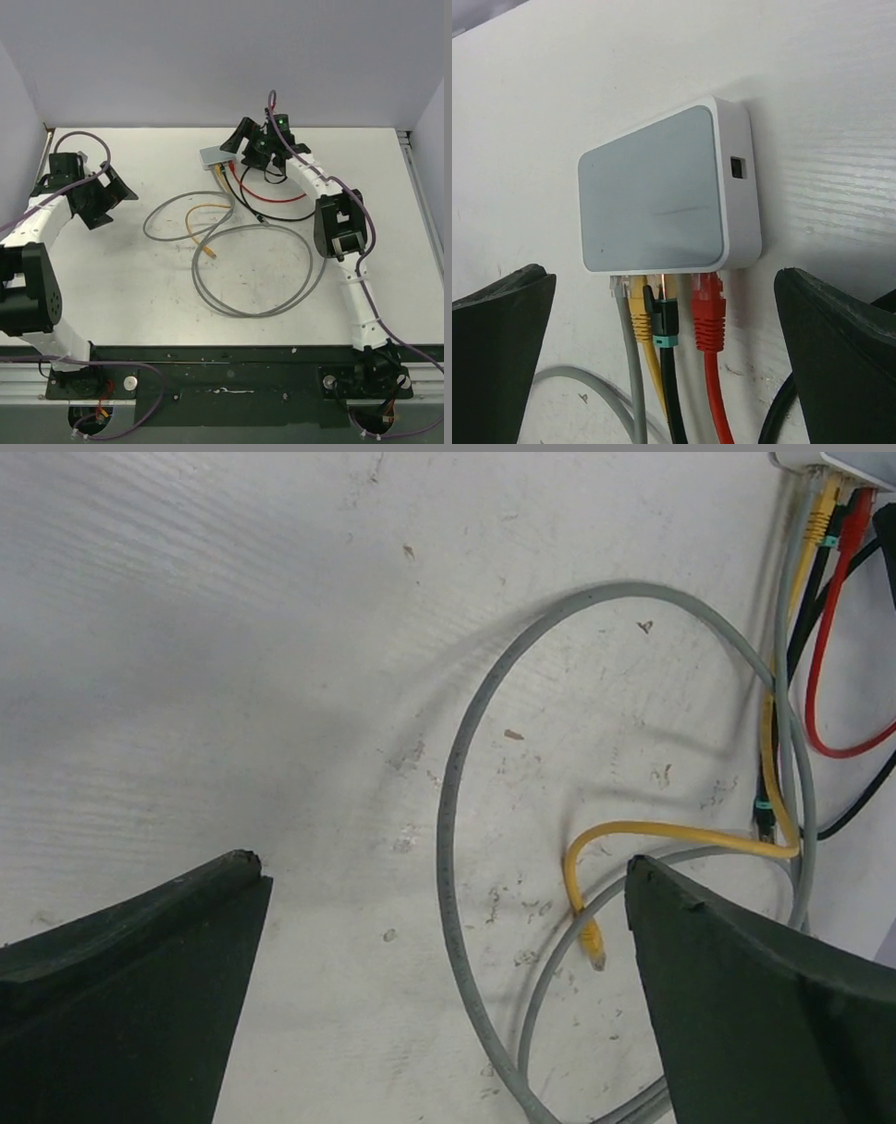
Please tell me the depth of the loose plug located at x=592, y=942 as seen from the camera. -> 37.1 centimetres.
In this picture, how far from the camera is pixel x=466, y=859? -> 29.5 centimetres.
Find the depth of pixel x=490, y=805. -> 29.0 centimetres.
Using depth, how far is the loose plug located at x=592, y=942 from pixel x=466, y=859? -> 12.7 centimetres.
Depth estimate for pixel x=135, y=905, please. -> 10.5 centimetres.
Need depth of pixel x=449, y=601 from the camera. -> 24.0 centimetres.
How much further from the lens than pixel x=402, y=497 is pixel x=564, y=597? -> 5.5 centimetres.
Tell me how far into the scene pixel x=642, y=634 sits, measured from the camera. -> 30.6 centimetres.
